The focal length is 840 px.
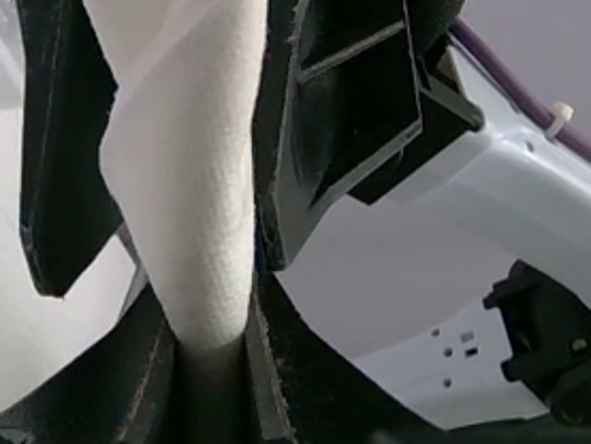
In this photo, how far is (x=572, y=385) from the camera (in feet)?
1.53

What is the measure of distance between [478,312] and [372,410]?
44.8cm

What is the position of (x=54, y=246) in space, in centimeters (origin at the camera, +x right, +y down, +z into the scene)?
(-4.0, 0.4, 13.6)

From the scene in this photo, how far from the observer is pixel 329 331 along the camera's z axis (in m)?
0.93

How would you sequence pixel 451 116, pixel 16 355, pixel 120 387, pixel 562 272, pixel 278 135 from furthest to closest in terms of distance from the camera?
pixel 16 355
pixel 562 272
pixel 451 116
pixel 278 135
pixel 120 387

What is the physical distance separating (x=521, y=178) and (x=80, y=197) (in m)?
0.26

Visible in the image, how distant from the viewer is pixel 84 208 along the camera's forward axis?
0.14 m

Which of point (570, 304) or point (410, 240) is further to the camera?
point (410, 240)

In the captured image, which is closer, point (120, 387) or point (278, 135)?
point (120, 387)

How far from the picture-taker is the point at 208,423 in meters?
0.11

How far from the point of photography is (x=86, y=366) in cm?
9.5

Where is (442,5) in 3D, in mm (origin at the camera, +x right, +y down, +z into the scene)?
(50, -74, 288)

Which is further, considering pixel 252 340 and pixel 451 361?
pixel 451 361

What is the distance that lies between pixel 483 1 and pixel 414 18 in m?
0.46

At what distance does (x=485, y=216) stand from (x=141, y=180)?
0.960 feet

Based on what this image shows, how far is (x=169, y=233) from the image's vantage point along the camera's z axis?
0.11 metres

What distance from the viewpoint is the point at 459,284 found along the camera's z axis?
2.938 feet

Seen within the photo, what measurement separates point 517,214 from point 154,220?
0.30m

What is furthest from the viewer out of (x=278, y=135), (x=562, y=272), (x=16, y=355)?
(x=16, y=355)

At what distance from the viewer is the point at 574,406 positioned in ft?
1.56

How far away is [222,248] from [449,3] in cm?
20.6

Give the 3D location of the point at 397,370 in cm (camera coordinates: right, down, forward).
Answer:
(6.2, 9.2, 53.3)

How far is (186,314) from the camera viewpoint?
0.357 ft
